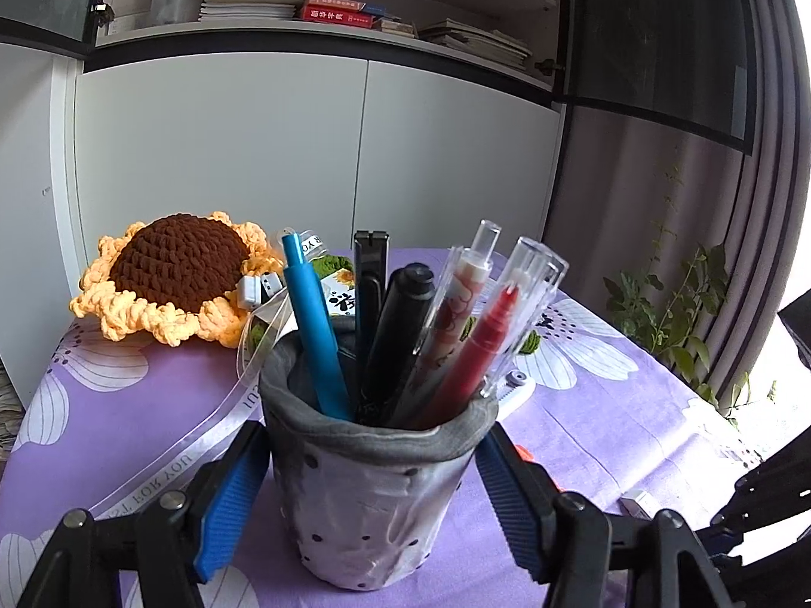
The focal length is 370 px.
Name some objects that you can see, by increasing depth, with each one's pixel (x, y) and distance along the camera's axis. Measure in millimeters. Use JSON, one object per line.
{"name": "black pen", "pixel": [411, 294], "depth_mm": 90}
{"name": "clear plastic pen", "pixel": [467, 271], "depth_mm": 93}
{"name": "black pen", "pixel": [370, 248], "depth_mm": 105}
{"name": "blue pen", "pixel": [318, 339], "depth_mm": 115}
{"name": "crochet sunflower", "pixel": [174, 278], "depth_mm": 247}
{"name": "green plant", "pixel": [667, 334], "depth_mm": 551}
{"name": "paper stack", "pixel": [495, 46], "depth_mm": 678}

